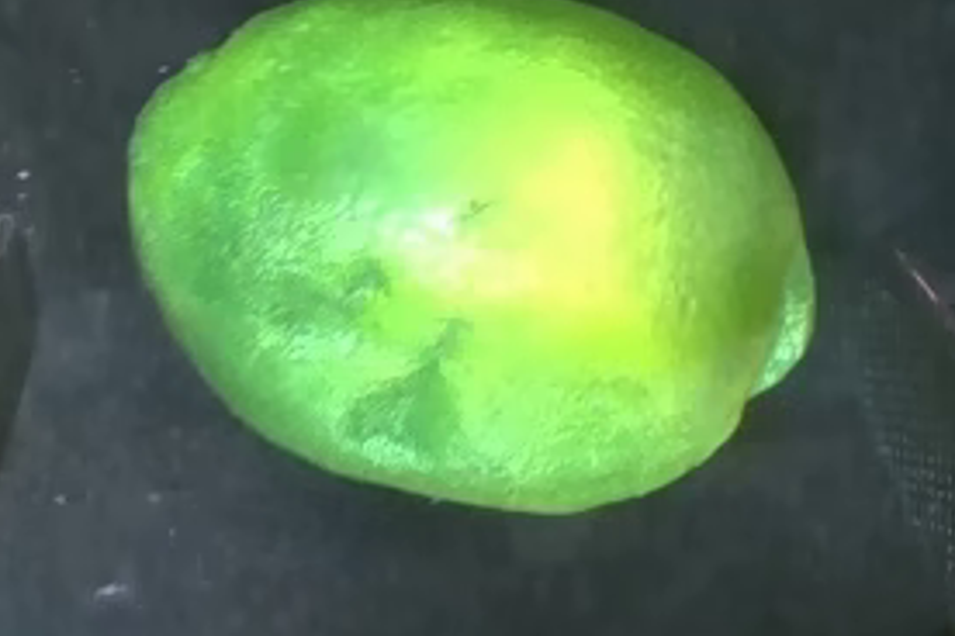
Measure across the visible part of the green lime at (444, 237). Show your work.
Physical size ≈ 8.1 cm
Opposite edges: (132, 193), (810, 290)
Size in pixels = √((810 - 132)² + (290 - 193)²) = 685 px
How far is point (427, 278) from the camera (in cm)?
11.9
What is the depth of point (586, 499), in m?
0.135
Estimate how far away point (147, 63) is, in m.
0.166
